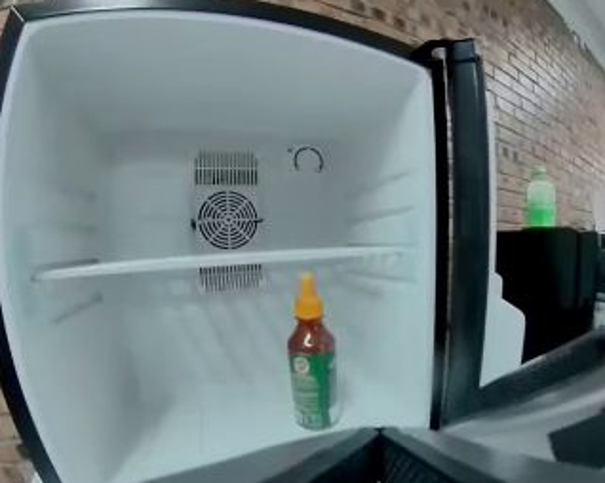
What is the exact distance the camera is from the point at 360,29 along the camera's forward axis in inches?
9.87

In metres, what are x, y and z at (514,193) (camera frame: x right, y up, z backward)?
(0.786, 0.215, -0.906)

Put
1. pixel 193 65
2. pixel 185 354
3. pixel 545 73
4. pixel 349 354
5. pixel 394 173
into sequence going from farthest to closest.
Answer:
pixel 545 73
pixel 349 354
pixel 185 354
pixel 394 173
pixel 193 65

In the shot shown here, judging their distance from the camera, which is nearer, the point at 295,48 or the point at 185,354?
the point at 295,48

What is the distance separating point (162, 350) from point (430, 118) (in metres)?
0.449

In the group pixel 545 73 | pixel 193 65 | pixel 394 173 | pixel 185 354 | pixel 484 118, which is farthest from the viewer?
pixel 545 73

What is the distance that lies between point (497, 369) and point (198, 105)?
0.477 meters

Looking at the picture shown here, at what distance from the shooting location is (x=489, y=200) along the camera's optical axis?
0.242 m

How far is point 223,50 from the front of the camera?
0.251 m

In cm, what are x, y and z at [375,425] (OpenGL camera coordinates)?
(7.9, -21.6, -28.6)

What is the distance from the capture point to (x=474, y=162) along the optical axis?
24.2 cm

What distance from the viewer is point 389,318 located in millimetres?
337

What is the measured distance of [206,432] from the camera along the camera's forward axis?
0.989 ft

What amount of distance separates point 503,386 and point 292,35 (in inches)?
12.45

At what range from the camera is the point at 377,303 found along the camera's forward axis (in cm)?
36.2

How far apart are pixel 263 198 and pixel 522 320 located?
378 millimetres

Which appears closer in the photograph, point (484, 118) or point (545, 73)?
point (484, 118)

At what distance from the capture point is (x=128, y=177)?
37.9 centimetres

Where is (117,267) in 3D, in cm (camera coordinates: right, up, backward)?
(-15.4, -1.7, -22.7)

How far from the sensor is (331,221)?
1.513 ft

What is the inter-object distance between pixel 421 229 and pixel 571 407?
9.32 inches

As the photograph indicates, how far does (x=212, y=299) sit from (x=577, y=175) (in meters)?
1.820

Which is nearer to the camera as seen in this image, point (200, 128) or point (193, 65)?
point (193, 65)
